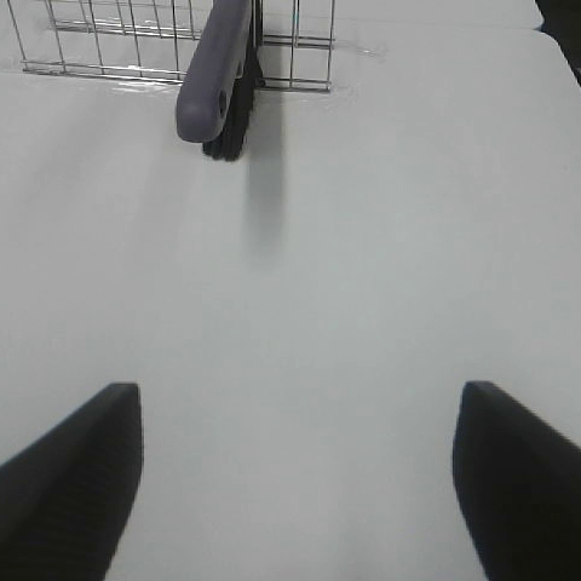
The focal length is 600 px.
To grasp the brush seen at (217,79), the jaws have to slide left.
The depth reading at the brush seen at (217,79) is 14.5 inches.
